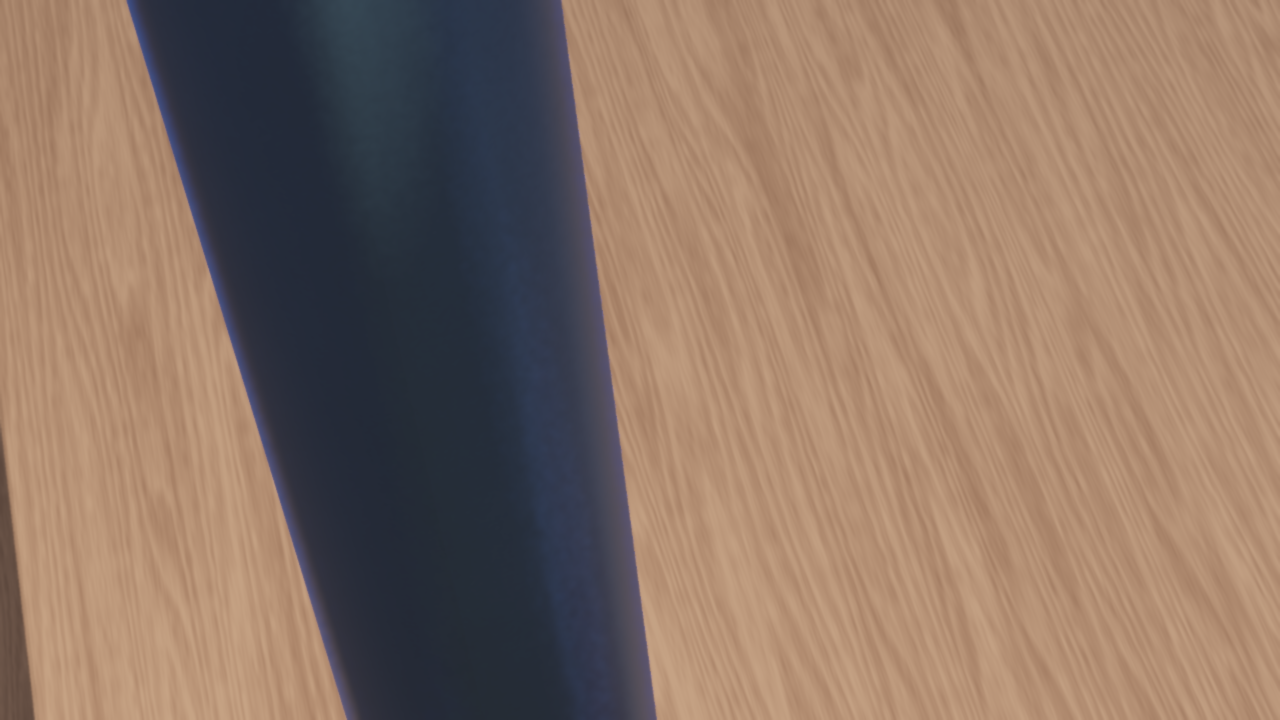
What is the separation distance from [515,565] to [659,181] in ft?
1.93

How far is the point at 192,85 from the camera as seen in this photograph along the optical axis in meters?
0.26

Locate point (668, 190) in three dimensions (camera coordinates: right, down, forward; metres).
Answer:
(0.011, -0.063, 0.902)

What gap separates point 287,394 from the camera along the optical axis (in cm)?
30.2

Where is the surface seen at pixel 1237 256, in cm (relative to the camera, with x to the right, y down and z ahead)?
(21.0, -3.6, 85.2)

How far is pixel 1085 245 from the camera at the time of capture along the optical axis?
2.832 feet

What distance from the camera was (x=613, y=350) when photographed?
2.831ft

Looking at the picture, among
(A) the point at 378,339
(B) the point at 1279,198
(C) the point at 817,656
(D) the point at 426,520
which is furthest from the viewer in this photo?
(B) the point at 1279,198

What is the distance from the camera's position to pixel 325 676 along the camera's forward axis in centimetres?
80.1

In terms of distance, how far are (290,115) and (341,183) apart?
11mm

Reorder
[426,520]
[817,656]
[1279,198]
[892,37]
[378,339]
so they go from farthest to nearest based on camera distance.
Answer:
1. [892,37]
2. [1279,198]
3. [817,656]
4. [426,520]
5. [378,339]

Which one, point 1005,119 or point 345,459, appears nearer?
point 345,459

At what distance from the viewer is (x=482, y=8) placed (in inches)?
10.18

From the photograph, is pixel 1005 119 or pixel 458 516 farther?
pixel 1005 119

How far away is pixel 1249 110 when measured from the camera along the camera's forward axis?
2.917 ft

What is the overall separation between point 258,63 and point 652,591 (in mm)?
561

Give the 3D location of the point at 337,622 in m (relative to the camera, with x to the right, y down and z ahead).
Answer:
(-0.043, 0.037, 0.341)

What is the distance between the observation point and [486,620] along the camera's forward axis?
0.33 metres

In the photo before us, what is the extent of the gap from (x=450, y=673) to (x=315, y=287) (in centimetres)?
7.9

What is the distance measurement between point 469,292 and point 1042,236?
607 millimetres

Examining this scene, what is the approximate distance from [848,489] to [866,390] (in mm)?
41

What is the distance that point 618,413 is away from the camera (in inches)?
33.35

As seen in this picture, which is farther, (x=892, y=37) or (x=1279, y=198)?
(x=892, y=37)
